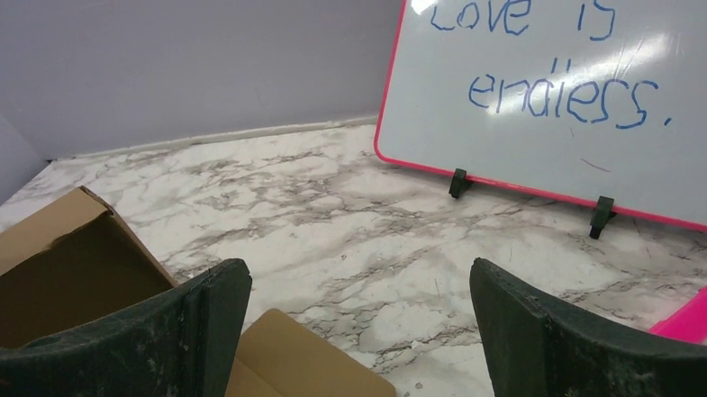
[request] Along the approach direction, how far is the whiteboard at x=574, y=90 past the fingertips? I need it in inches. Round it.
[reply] Approximately 11 inches.
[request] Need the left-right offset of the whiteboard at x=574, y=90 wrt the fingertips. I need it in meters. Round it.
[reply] Right: 0.21 meters.
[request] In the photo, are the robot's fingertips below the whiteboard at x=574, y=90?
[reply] Yes.
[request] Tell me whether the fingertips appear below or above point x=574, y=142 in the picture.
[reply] Below.
